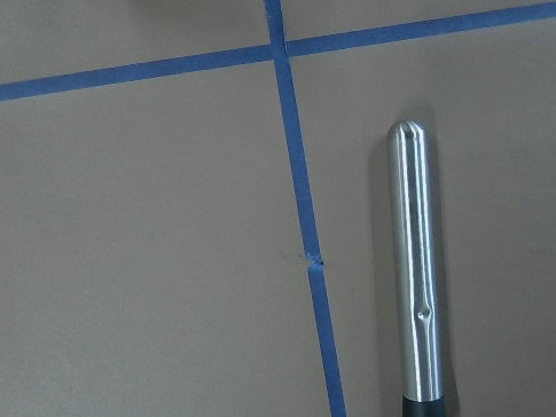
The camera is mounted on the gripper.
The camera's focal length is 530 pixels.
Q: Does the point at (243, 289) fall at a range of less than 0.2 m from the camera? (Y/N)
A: N
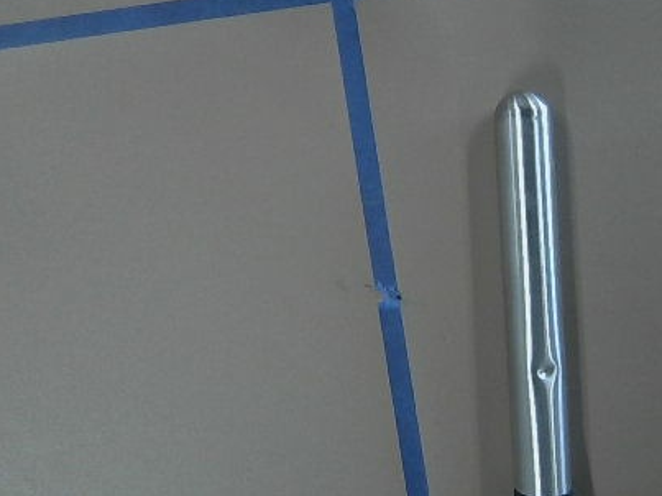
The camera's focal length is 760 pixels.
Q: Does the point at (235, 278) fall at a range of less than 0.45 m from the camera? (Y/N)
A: Y
